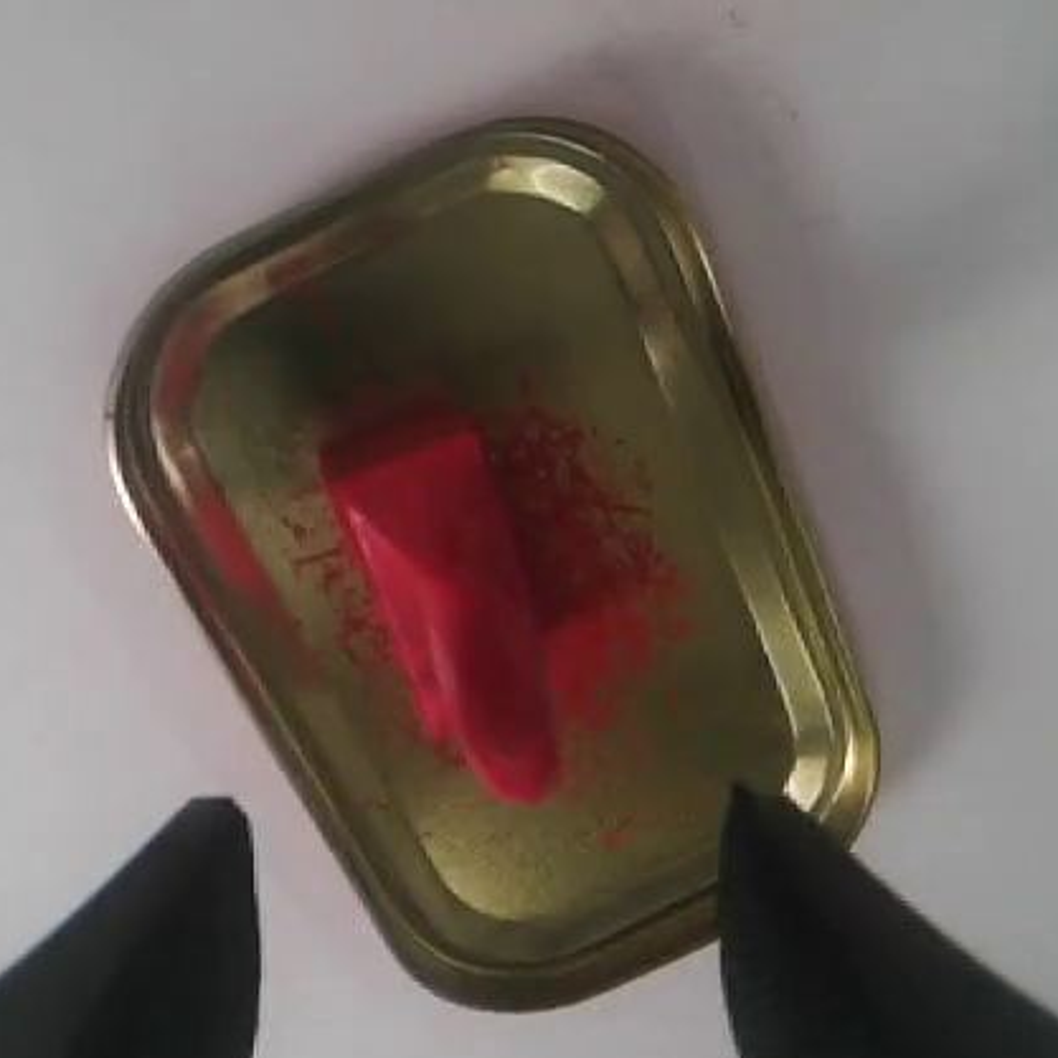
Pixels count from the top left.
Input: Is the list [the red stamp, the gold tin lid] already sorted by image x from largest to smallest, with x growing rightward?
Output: no
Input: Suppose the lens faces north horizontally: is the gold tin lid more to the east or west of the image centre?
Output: east
